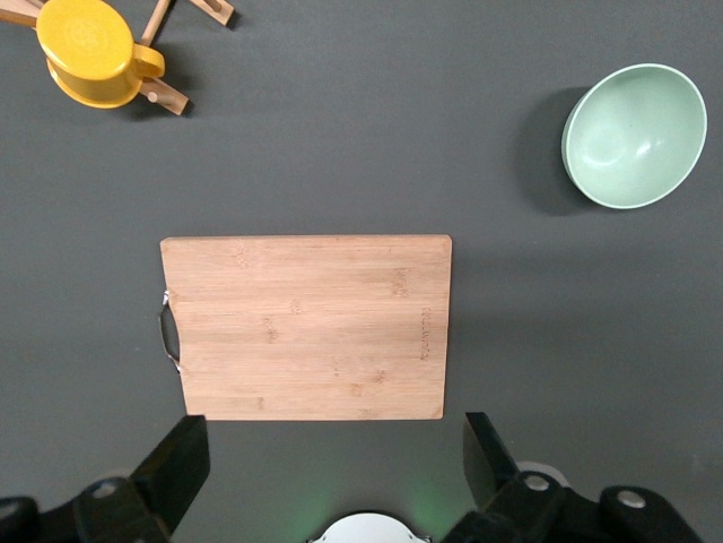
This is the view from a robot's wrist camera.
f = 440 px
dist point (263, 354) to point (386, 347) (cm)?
Approximately 15.0 cm.
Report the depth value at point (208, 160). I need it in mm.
Approximately 479 mm.
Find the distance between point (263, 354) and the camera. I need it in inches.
Approximately 21.1 in.
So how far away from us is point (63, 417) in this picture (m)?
Approximately 0.576 m.
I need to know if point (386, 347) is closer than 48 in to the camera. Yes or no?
Yes.
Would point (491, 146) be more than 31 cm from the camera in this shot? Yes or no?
Yes.
